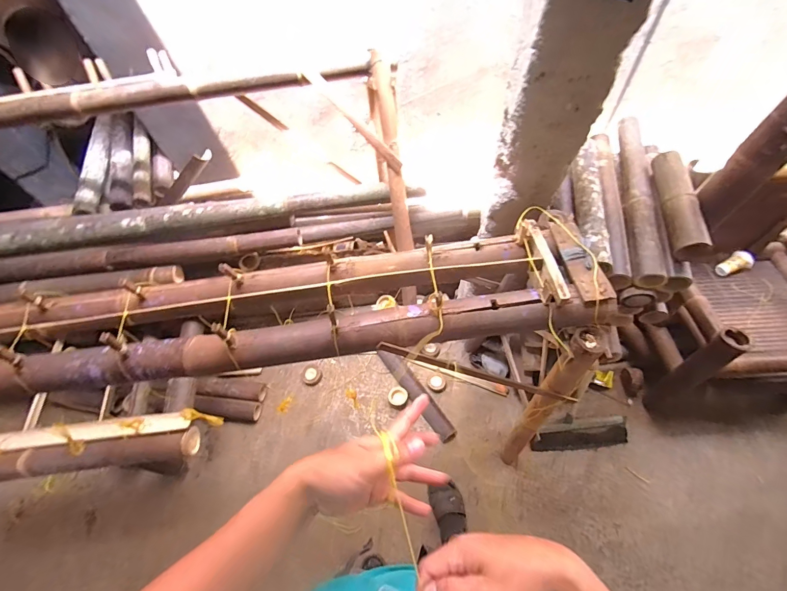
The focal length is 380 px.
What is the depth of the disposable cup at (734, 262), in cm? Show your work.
Edge pixels: (714, 269), (754, 256)
Real size ~ 15.8 cm
Size in the image = sqrt((754 - 714)**2 + (269 - 256)**2) = 42 px
Depth = focal length * real size / size in the image = 380 * 15.8 / 42 = 143.0 cm
